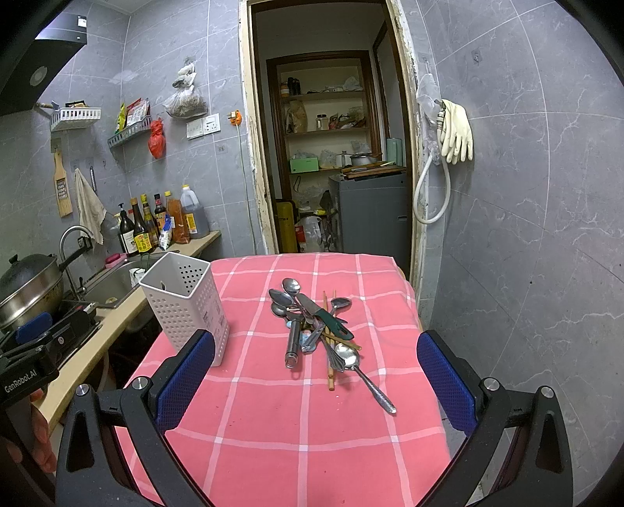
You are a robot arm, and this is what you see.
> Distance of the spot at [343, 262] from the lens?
620mm
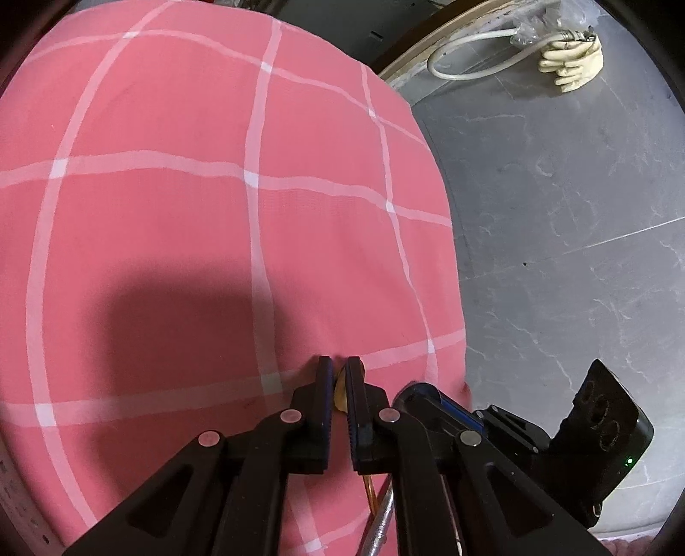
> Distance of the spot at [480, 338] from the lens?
584mm
